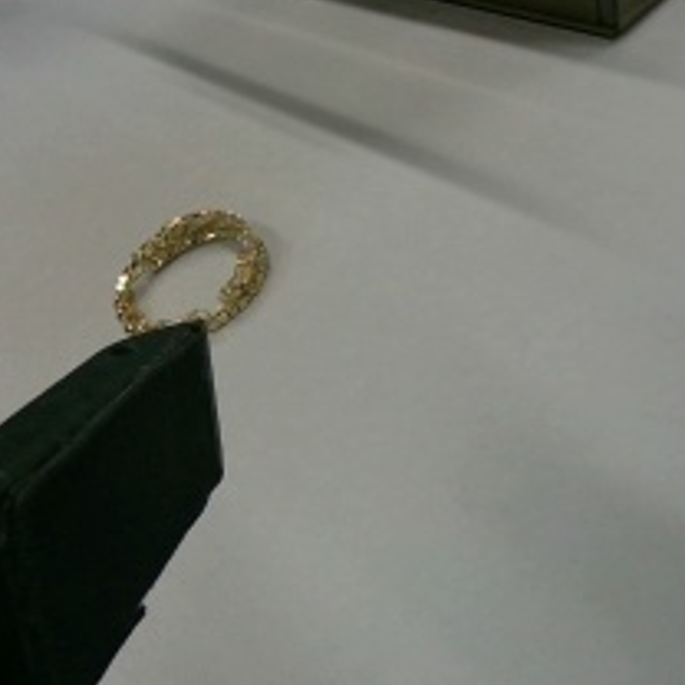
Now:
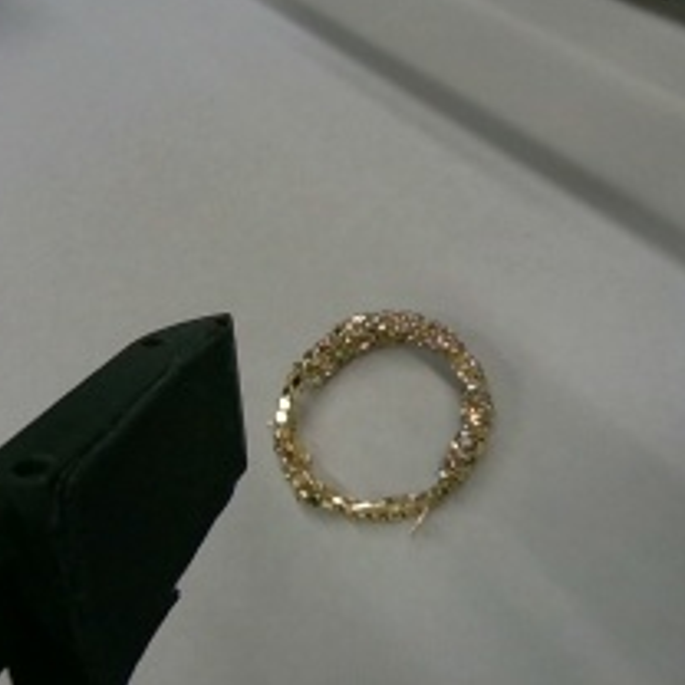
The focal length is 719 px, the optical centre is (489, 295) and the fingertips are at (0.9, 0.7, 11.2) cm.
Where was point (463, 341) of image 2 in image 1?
[252, 228]
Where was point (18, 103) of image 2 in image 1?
out of view
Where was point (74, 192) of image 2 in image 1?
out of view
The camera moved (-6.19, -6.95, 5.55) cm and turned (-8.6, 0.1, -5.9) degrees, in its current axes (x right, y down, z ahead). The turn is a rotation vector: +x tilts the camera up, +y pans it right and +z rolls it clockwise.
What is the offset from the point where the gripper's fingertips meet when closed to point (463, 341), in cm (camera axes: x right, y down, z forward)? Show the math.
Same point in image 1: (252, 228)
Lens distortion: small
With the camera's turn undone = (252, 228) rotated by (8.6, -0.1, 5.9) degrees = (258, 92)
Disparity in y = 92 - 341 = -249 px
Pixels from centre = 92 - 295 = -203 px
Depth = (focal length × move down - pixels from centre × move ahead) / disparity = (719 × (-6.95) - (-203) × 5.55) / (-249) = (-4997.05 - (-1126.65)) / (-249) = -3870.4 / (-249) = 15.5 cm
Right of the camera = (x - centre x) × depth / focal length = (463 - 489) × 15.5 / 719 = -0.6 cm
Down from the camera = (y - centre y) × depth / focal length = (341 - 295) × 15.5 / 719 = 1.0 cm
Offset = (right, down, depth) - fingertips = (-0.6, 1.0, 15.5) - (0.9, 0.7, 11.2) = (-1.5, 0.3, 4.3) cm
Would the fingertips close on that exact spot? no
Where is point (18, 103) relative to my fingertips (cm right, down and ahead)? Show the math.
Same point in image 1: out of view, so can't triangulate
Estimated depth ≈ 23.9 cm
Right of the camera ≈ -15.8 cm
Down from the camera ≈ -6.5 cm
Offset = (right, down, depth) - fingertips = (-15.8, -6.5, 23.9) - (0.9, 0.7, 11.2) = (-16.7, -7.2, 12.7) cm
Would the fingertips close on that exact spot? no
